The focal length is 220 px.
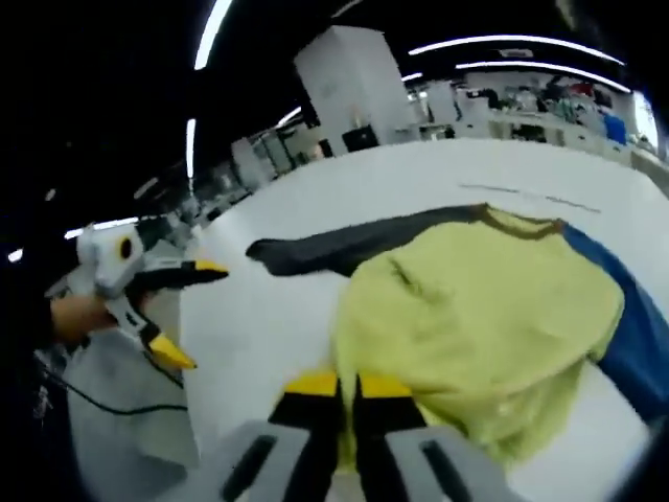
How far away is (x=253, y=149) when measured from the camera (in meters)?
4.764

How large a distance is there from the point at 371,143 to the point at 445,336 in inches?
106.81

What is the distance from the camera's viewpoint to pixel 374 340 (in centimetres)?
17.1

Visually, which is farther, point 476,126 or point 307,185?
point 476,126

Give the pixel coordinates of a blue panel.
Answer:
[638, 335]

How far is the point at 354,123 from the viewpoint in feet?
7.716

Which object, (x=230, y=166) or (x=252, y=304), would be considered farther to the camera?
(x=230, y=166)

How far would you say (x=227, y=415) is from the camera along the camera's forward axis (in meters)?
0.162

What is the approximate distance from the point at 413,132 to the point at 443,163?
227.1 centimetres

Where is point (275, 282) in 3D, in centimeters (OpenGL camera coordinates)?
(-10.6, -1.9, -32.5)

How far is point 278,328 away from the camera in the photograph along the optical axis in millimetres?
241

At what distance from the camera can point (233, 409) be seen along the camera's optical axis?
167mm

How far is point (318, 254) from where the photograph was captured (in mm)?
331

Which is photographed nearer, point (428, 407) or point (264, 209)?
point (428, 407)

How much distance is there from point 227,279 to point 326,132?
317.7 centimetres

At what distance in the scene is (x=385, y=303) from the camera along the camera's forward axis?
0.660 ft

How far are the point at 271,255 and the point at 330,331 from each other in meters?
0.224

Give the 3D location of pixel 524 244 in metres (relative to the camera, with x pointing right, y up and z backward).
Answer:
(0.203, 0.030, -0.185)
